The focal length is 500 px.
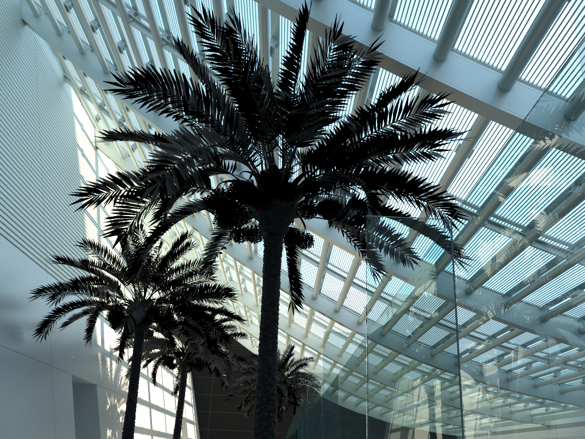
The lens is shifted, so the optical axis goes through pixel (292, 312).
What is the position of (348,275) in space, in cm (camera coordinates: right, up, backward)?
(168, 111, -1490)

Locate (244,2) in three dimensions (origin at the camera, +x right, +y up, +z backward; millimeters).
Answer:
(-815, 5234, -8408)

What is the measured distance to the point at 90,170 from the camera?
61.7 feet

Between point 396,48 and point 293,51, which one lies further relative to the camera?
point 396,48

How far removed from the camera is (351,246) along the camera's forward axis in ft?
41.3

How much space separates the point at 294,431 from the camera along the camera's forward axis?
53.9 ft

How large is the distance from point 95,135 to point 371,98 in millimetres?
15338

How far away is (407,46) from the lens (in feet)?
22.4

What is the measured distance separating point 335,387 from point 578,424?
3946 mm

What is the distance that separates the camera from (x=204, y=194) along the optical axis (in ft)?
54.6

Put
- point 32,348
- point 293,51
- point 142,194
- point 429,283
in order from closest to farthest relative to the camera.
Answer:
point 429,283 < point 142,194 < point 293,51 < point 32,348

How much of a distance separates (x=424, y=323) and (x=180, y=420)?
50.8 ft

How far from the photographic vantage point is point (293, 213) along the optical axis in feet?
21.8

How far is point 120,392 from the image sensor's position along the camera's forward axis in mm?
17765

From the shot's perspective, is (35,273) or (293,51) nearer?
(293,51)

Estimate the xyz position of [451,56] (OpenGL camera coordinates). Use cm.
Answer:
(217, 349, -681)

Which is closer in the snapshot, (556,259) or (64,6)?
(556,259)

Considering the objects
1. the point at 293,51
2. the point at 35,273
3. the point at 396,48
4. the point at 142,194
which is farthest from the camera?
the point at 35,273

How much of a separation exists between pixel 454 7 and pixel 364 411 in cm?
495

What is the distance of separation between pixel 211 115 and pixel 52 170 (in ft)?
35.9

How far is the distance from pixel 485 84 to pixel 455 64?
0.50m

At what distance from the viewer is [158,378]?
80.9ft

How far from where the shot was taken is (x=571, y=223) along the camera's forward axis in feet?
5.58
